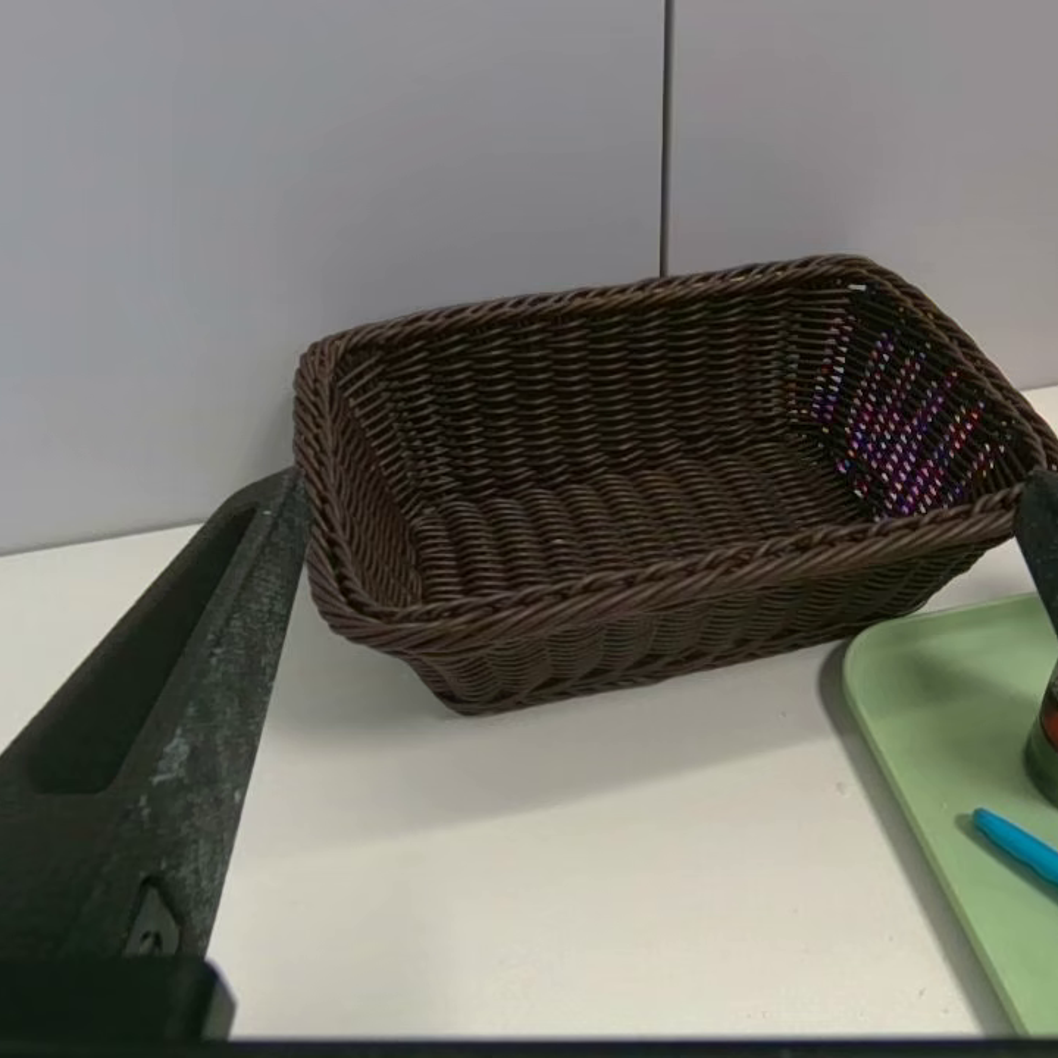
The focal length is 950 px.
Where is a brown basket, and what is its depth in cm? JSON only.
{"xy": [661, 475], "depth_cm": 50.8}
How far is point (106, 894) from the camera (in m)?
0.07
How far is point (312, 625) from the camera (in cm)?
45.5
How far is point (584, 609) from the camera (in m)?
0.32
